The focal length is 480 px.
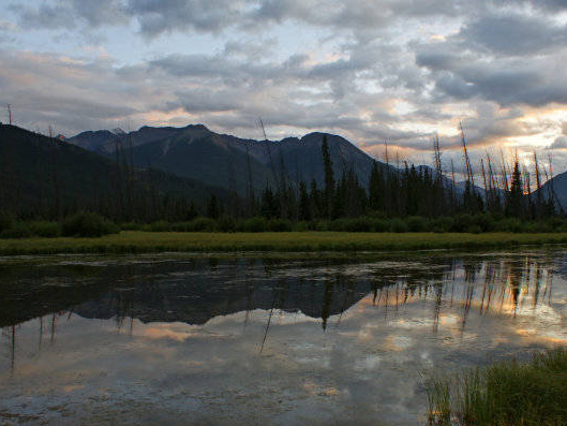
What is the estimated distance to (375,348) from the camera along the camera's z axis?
10228 mm

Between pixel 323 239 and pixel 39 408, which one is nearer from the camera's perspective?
pixel 39 408

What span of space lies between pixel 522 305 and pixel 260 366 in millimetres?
10042

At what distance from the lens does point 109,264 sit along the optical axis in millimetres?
26477

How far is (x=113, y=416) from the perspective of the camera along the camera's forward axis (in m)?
6.85

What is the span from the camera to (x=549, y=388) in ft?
21.2

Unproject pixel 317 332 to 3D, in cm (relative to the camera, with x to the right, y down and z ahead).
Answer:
(86, 297, 1182)

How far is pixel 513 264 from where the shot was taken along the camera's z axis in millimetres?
26898

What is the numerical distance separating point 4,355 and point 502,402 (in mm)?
9393

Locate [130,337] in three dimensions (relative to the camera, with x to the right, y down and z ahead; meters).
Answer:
(-3.66, 2.97, 11.40)

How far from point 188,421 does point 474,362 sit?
5.62m

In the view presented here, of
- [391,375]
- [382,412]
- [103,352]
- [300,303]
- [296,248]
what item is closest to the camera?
[382,412]

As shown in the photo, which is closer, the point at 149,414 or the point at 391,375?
the point at 149,414

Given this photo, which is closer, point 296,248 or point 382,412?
point 382,412

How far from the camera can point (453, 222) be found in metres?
58.4

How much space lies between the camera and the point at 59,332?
1190 centimetres

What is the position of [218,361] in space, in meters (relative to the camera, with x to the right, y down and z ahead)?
(-1.30, 2.95, 9.46)

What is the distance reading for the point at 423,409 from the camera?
7.02 metres

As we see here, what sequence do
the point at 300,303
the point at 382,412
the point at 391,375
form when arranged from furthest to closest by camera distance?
the point at 300,303 > the point at 391,375 > the point at 382,412

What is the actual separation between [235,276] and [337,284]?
16.8 feet

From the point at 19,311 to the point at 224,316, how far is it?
6.10 meters

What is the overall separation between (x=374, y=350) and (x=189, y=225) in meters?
51.8

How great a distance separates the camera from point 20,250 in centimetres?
3210
